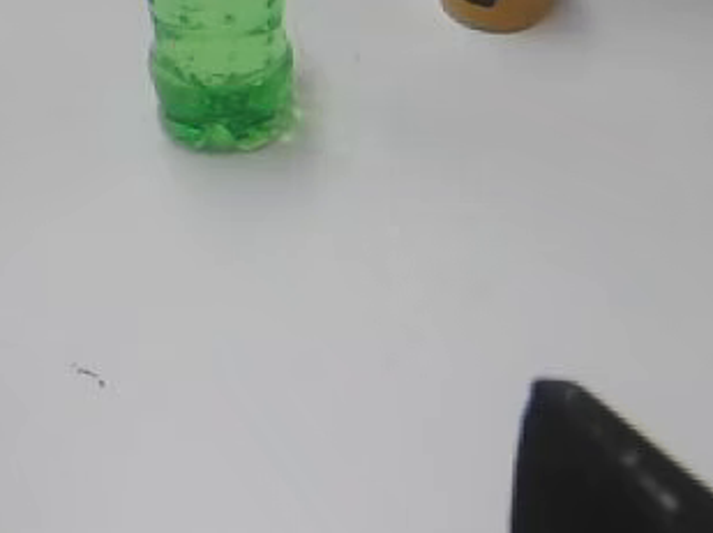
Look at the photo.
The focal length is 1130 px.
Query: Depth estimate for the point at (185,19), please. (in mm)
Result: 392
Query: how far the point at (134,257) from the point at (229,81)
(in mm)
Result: 75
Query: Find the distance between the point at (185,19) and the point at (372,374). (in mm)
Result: 140
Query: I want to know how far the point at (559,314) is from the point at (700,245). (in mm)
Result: 65
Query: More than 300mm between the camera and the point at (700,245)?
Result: yes
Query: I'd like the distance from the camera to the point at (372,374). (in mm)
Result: 387
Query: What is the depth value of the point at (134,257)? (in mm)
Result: 410
